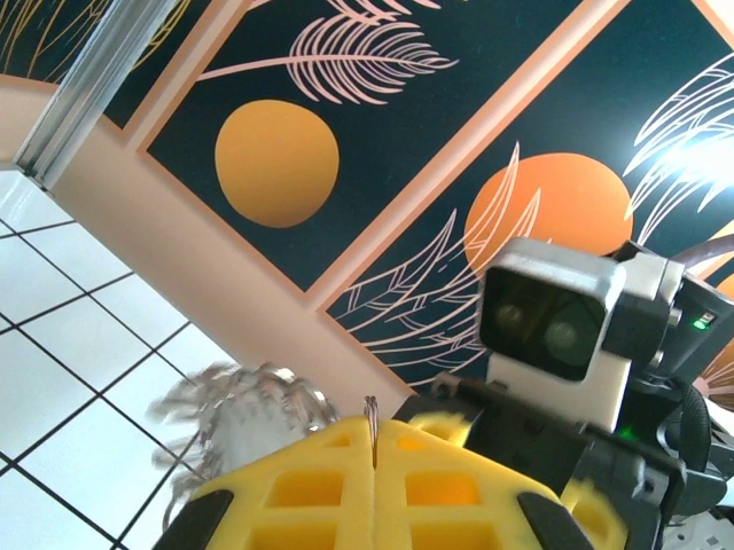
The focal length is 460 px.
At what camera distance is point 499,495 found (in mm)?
63

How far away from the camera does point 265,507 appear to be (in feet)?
0.201

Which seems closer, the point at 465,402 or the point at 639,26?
the point at 465,402

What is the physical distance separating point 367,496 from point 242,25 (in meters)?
0.663

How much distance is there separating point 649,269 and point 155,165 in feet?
2.174

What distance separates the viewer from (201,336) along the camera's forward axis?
0.616 meters

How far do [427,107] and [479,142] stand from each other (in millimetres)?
85

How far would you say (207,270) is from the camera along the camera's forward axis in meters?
0.691

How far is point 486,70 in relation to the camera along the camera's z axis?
1.908ft

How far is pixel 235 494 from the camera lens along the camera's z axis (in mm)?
63

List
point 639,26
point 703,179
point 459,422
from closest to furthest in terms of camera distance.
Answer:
point 459,422 < point 639,26 < point 703,179

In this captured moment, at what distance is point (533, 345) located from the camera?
16.2 cm

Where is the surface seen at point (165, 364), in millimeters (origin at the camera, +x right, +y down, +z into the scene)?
(-233, 103, 529)

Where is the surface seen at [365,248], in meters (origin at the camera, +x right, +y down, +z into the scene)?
(0.001, -0.043, 0.664)

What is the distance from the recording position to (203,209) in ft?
2.191

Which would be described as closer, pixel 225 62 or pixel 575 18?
pixel 575 18

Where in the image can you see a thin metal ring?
(372,415)

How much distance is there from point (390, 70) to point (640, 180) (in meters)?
0.364
